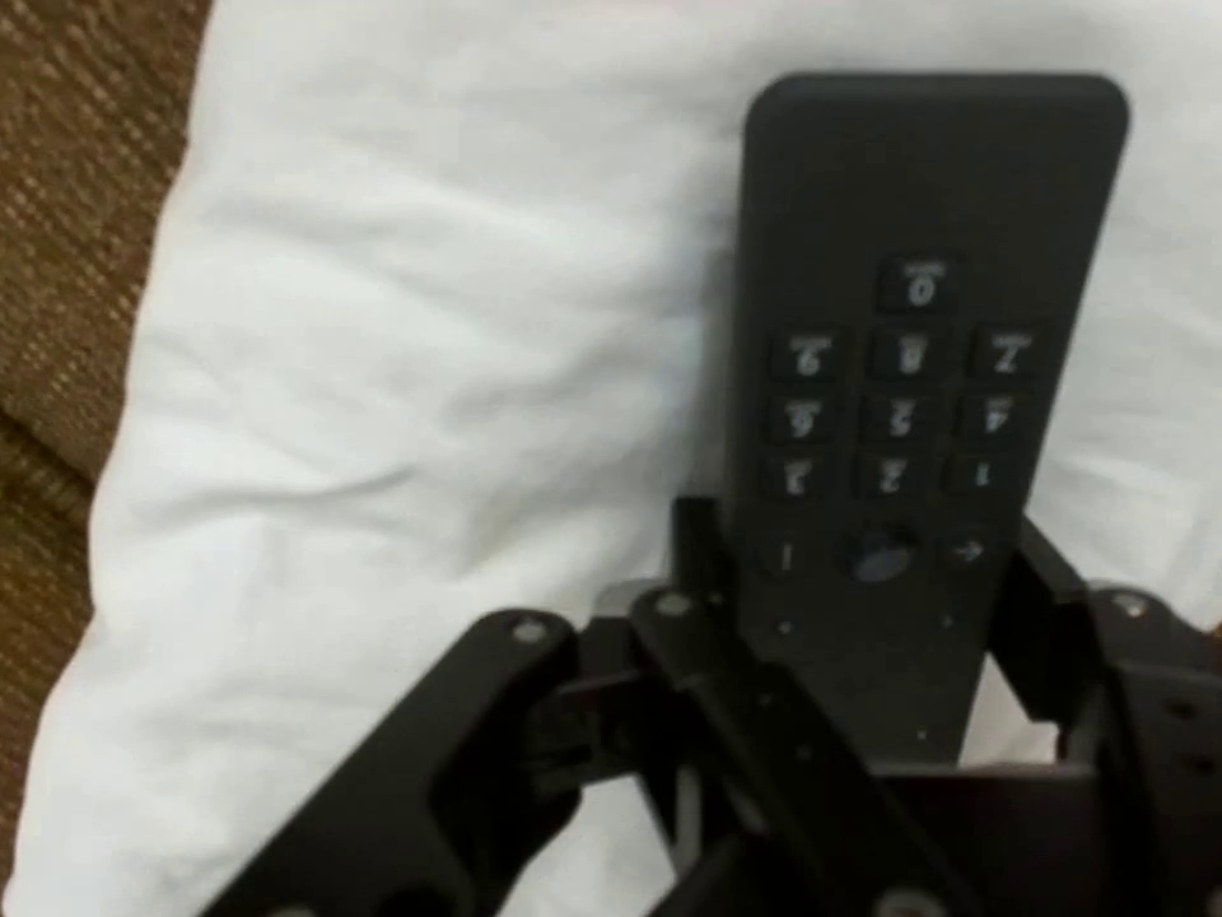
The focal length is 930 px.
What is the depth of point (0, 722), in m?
0.187
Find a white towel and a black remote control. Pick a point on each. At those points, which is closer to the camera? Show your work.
White towel: pixel (421, 431), depth ≈ 14.7 cm
Black remote control: pixel (924, 180), depth ≈ 11.6 cm
Depths: 11.6 < 14.7
Closer to the camera: black remote control
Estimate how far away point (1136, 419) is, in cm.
15.9
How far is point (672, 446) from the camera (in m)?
0.157
